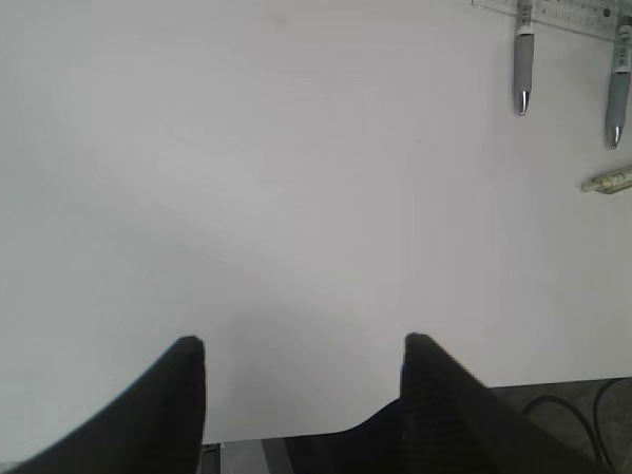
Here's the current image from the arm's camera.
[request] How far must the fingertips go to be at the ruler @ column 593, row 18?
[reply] 38.8 cm
